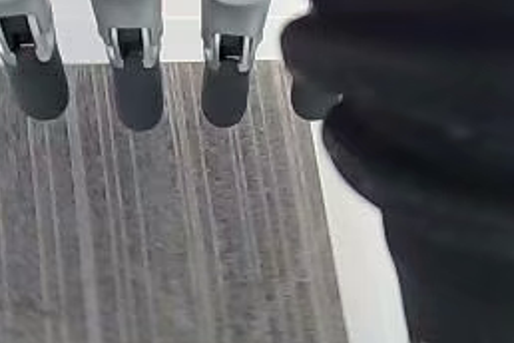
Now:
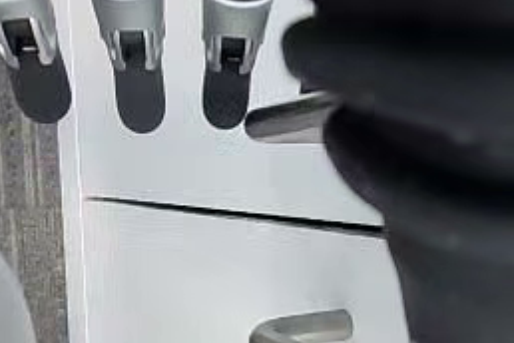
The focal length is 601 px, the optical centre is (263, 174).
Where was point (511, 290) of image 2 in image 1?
on the gripper
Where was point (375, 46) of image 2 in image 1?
on the gripper
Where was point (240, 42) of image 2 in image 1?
on the gripper
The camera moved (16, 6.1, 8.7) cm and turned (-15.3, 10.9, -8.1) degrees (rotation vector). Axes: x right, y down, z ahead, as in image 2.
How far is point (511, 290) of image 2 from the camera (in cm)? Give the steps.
In image 1: it moves with the camera, so can't triangulate
Estimated depth ≈ 5.8 cm
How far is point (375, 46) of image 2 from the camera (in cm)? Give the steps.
In image 1: it moves with the camera, so can't triangulate
Estimated depth ≈ 5.4 cm
